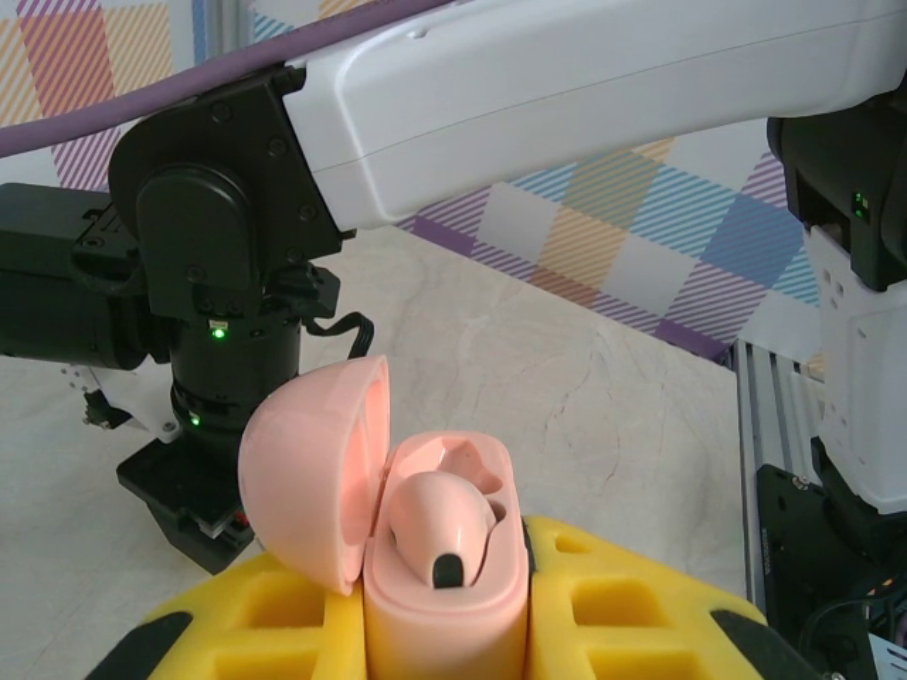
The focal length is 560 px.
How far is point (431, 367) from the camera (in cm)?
51.8
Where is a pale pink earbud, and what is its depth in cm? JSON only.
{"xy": [442, 520], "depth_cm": 6.3}
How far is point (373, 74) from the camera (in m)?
0.160
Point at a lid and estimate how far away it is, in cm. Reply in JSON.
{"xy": [316, 439], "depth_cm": 6.3}
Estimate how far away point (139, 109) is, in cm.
16.8
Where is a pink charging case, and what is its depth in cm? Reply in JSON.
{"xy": [326, 492], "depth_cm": 5.9}
